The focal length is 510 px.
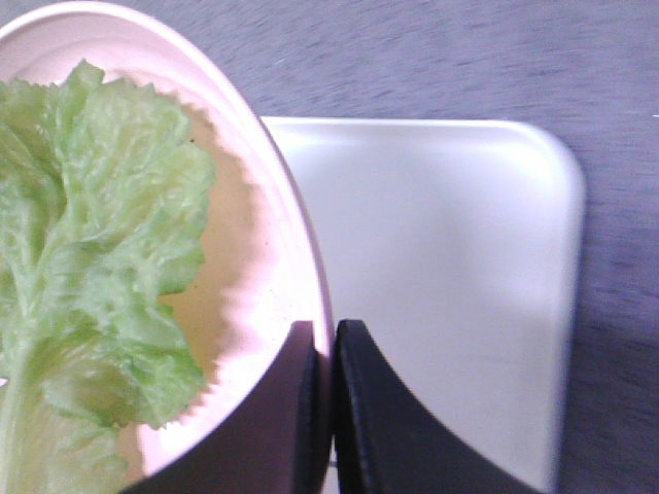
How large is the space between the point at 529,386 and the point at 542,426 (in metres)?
0.015

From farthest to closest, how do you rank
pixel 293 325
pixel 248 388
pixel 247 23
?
pixel 247 23 → pixel 248 388 → pixel 293 325

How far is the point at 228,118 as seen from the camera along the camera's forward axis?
0.151 m

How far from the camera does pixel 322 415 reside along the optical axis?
10.2 cm

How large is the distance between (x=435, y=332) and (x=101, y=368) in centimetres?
13.8

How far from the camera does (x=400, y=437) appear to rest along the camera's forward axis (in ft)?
0.234

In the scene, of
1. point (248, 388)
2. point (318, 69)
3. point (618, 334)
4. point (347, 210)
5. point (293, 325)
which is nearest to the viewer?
point (293, 325)

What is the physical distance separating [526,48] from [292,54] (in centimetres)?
14.8

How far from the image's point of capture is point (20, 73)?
172 millimetres

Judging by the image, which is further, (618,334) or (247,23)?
(247,23)

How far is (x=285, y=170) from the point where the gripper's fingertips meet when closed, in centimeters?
4.7

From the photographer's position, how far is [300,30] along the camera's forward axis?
0.345 m

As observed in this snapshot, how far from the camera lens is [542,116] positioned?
25.2 centimetres

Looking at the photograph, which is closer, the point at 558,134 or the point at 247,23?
the point at 558,134

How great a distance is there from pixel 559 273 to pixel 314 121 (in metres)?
0.159

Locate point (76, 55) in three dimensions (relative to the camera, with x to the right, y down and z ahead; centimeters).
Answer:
(-8.2, -5.8, 16.8)

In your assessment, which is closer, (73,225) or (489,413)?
(73,225)

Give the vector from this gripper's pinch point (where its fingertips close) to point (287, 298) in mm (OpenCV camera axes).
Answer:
(-11, -11, 24)

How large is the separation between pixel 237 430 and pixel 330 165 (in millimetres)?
226

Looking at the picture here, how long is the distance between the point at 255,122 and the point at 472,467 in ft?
0.322

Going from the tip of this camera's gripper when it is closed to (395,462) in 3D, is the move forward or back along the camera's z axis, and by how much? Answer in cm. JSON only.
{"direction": "back", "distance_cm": 5.6}

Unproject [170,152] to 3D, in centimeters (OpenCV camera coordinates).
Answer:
(-4.8, -2.4, 15.6)

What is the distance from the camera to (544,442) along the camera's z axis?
19.1cm

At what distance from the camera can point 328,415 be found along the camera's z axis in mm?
105

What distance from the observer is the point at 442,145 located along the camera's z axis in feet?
0.857

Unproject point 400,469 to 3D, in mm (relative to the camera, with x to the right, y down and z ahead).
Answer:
(9, 29, 63)

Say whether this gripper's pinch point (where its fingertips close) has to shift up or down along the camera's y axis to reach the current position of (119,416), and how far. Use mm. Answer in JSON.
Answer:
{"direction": "down", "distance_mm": 25}
